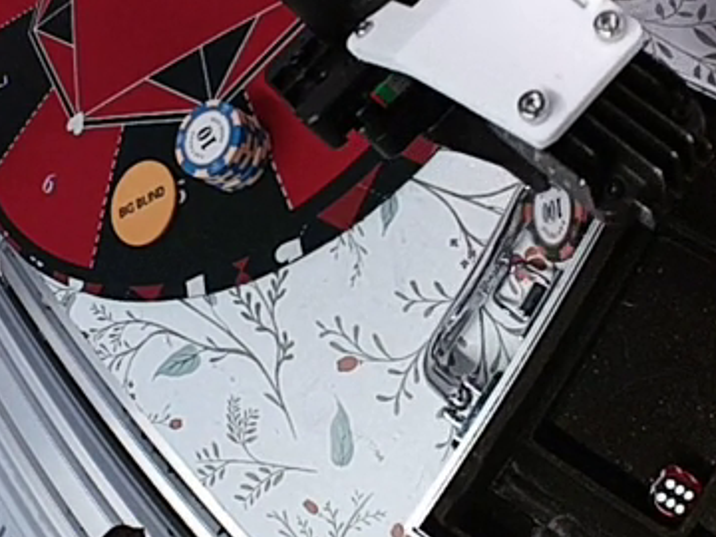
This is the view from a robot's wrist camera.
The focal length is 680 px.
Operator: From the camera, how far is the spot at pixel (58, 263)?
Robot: 39.2 centimeters
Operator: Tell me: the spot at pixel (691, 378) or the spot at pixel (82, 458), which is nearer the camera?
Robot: The spot at pixel (691, 378)
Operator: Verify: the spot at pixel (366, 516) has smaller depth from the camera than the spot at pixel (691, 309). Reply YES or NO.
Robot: NO
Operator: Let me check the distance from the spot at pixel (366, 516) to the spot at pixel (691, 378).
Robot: 15.0 centimeters
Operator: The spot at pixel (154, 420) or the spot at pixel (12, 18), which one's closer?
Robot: The spot at pixel (154, 420)
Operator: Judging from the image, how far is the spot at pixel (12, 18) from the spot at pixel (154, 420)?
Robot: 34.2 centimeters
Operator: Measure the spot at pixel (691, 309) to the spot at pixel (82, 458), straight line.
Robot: 32.9 centimeters
